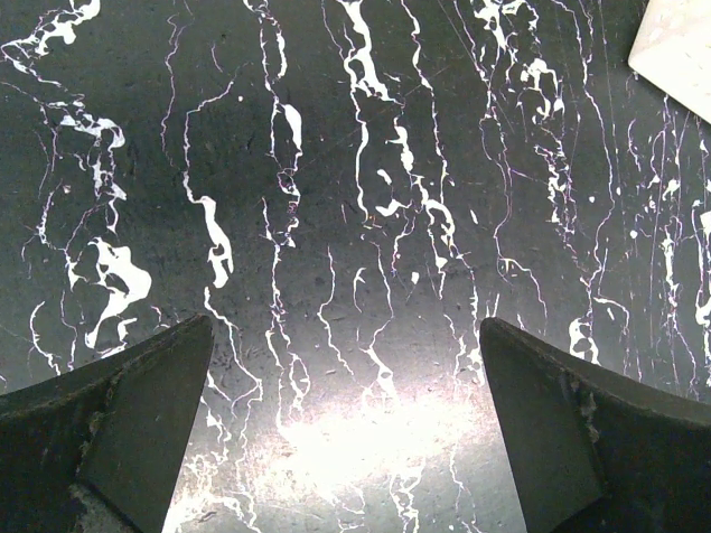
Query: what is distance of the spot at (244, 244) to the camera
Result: 0.256 m
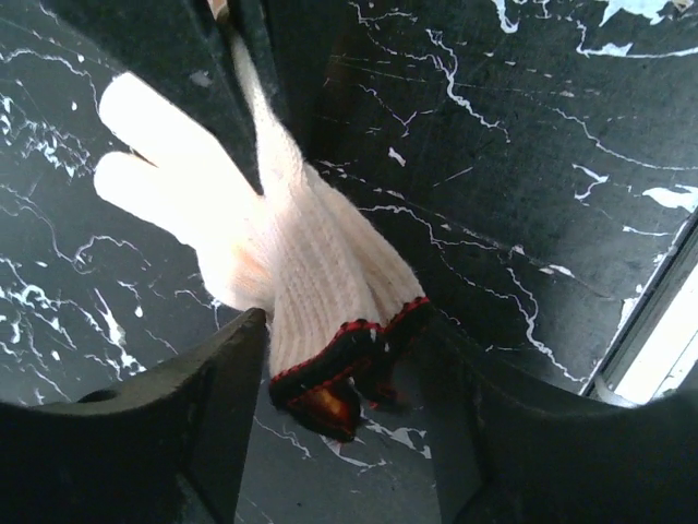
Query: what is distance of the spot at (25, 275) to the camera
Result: 0.284 m
